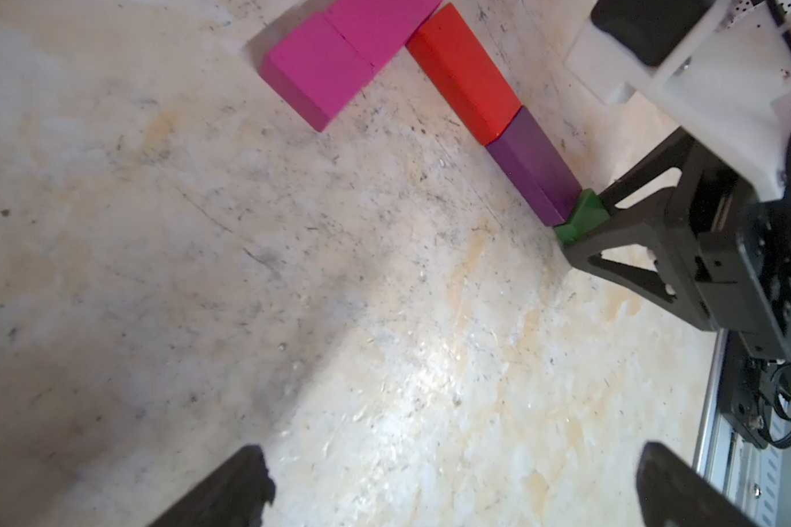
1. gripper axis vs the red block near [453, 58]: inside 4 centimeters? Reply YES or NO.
NO
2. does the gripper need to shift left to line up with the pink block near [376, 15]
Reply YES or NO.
YES
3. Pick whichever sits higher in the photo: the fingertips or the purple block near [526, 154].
the purple block near [526, 154]
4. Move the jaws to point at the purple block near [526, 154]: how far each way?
4.2 centimeters to the right and 3.5 centimeters up
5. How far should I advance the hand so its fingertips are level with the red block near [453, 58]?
14.1 centimeters
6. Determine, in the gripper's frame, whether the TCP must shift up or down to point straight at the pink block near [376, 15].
up
